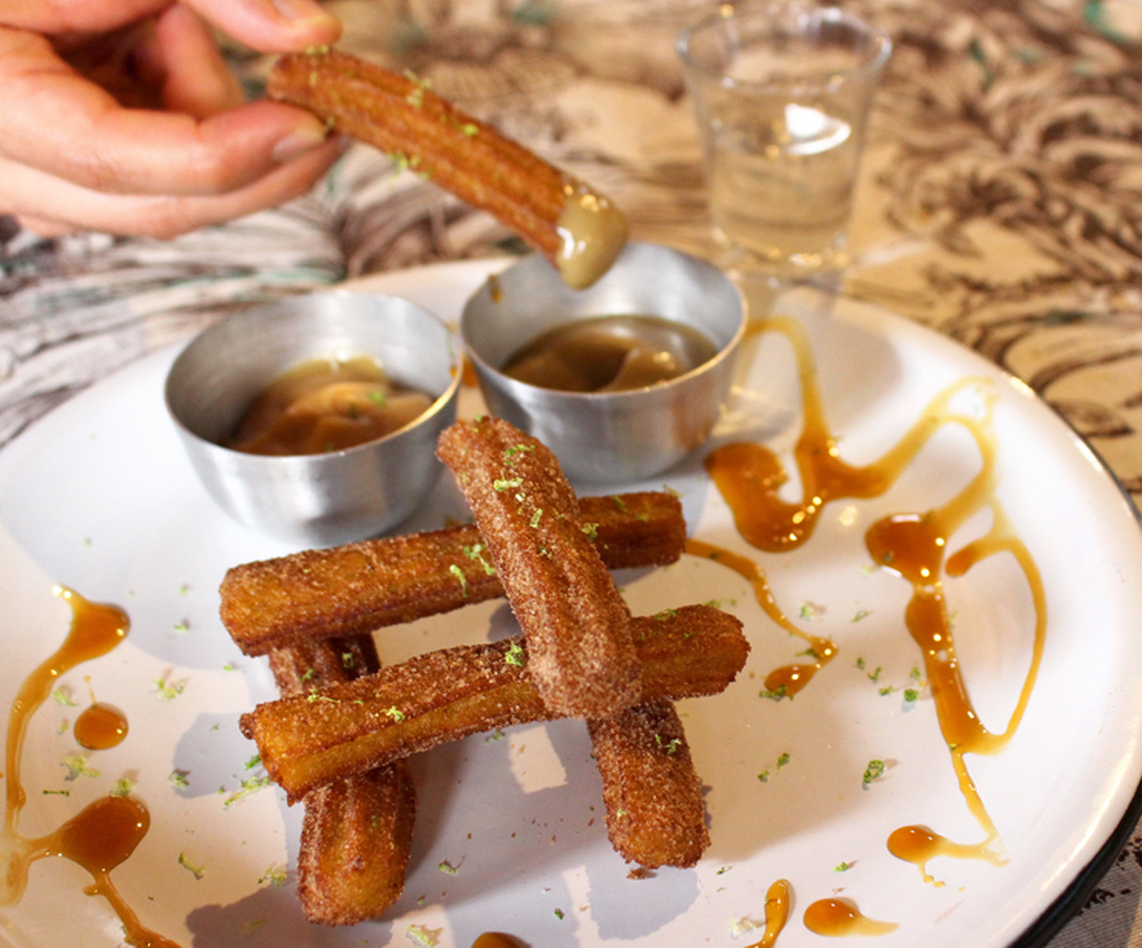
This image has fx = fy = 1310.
How far is the churro held in hand at (459, 158) from where the picture was taken? Tell me briefly.
Answer: The depth is 30.9 centimetres.
Would you say the churro held in hand at (459, 158) is wider than 4.3 centimetres? Write 1 for yes and 0 for no.
Answer: 0
Before I go further, how long is the churro held in hand at (459, 158)? Tell me briefly.
Answer: I'd put the churro held in hand at (459, 158) at 9.2 centimetres.
What is the true length of the caramel dipping sauce at (610, 354), not its size in pixels? Tell me briefly.
Answer: Around 5.2 centimetres long.
how far is it the churro held in hand at (459, 158) to the fried dough stick at (468, 698)
Tell me briefly.
Answer: Roughly 13.5 centimetres in a straight line.
Tell me how long the fried dough stick at (468, 698) is, end to end. Tell me briefly.
Answer: around 9.1 centimetres
